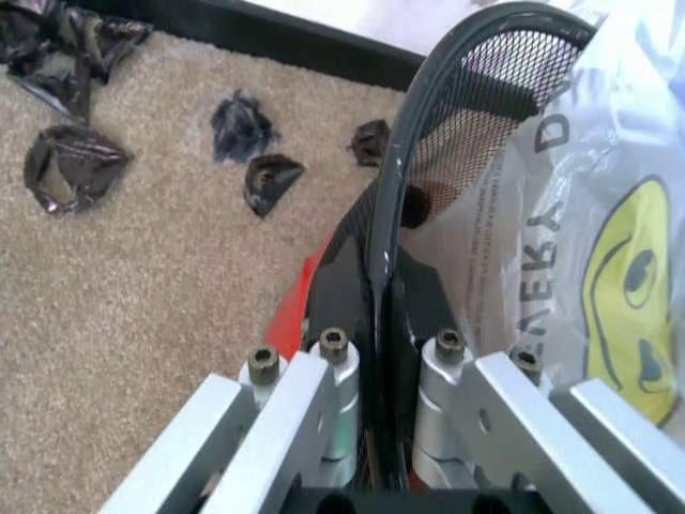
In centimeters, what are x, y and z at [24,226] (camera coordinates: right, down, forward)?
(-25.6, -2.0, 27.8)

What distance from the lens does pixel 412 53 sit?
0.413m

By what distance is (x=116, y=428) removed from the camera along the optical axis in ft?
0.912

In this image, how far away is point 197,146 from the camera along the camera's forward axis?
13.76 inches

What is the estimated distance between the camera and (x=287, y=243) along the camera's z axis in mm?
369

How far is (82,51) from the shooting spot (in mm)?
317

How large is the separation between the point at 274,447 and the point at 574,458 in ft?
0.171

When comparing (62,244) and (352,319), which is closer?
(352,319)

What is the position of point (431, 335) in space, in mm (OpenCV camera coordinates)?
(25, 16, 94)

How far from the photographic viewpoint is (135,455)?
28.1 centimetres

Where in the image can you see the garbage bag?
(605, 258)

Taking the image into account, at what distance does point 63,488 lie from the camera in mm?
258

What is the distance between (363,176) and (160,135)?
22.2 cm

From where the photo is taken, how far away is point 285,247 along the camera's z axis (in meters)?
0.366

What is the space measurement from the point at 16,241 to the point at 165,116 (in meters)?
0.145

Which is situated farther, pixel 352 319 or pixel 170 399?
pixel 170 399

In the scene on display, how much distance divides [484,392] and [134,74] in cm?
38.4

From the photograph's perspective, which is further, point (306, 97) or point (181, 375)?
point (306, 97)
